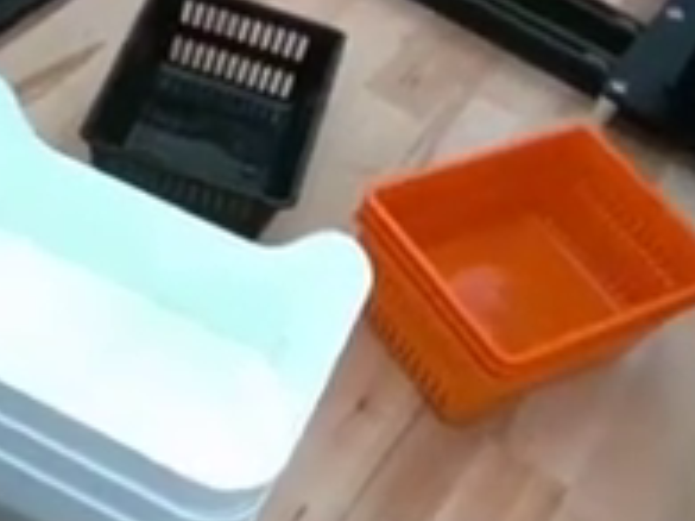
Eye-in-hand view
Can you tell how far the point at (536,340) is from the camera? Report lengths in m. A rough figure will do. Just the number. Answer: 0.65
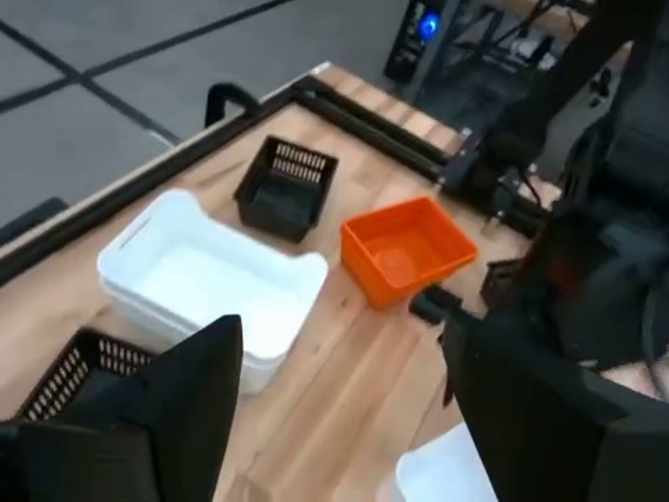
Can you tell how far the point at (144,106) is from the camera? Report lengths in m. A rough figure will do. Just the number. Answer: 2.11
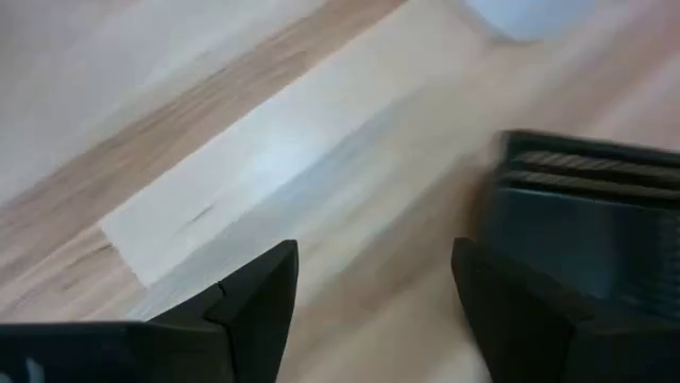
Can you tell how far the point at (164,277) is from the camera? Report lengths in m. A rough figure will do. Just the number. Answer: 0.18
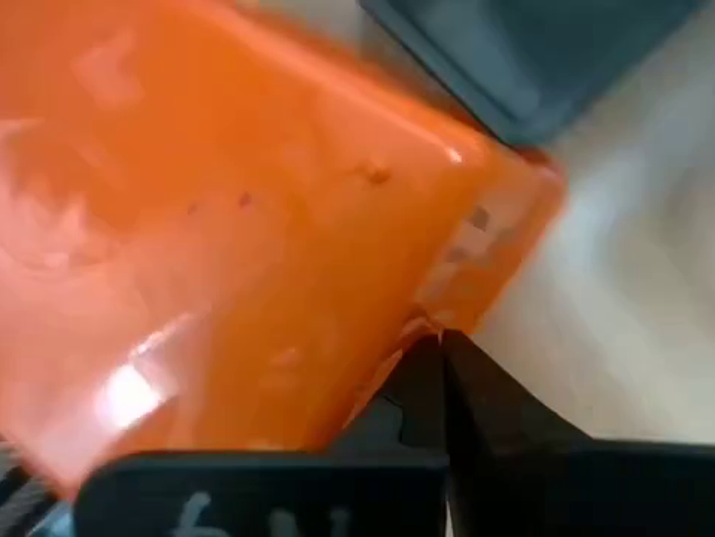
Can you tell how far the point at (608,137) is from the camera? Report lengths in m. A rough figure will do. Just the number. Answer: 0.15
